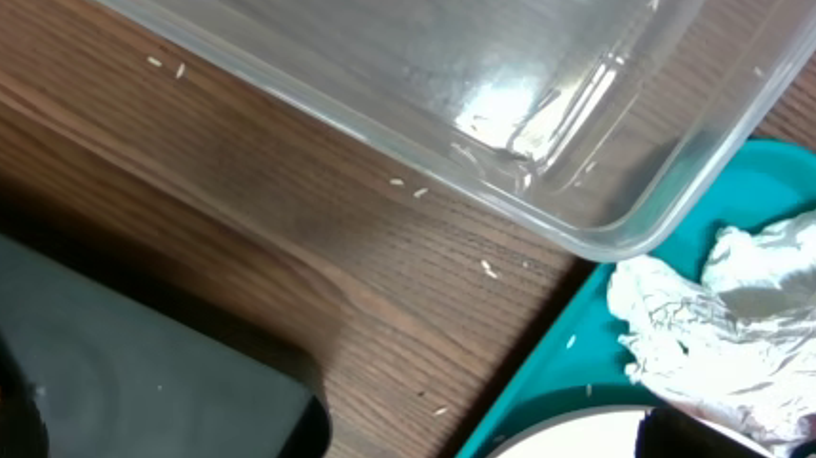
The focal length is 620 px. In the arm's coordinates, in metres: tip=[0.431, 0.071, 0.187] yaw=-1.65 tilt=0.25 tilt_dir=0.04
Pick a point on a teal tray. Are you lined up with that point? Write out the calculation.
Teal tray: pixel (778, 181)
Where the gripper would land: (352, 198)
Gap right in the image ≈ 0.185 m
Gap up in the image ≈ 0.013 m
Image right, in the arm's axes = (cos(yaw), sin(yaw)) = (cos(-1.65), sin(-1.65)) = (-0.079, -0.997)
Image up, in the arm's axes = (-sin(yaw), cos(yaw)) = (0.997, -0.079)
Move = gap right × image right + gap up × image up = 0.185 × (-0.079, -0.997) + 0.013 × (0.997, -0.079) = (-0.002, -0.185) m
Goal = tip + move = (0.431, 0.071) + (-0.002, -0.185) = (0.429, -0.114) m
Distance to move = √((-0.002)² + (-0.185)²) = 0.185 m
Lined up (within 0.02 m)? 0.185 ≥ 0.02, so no
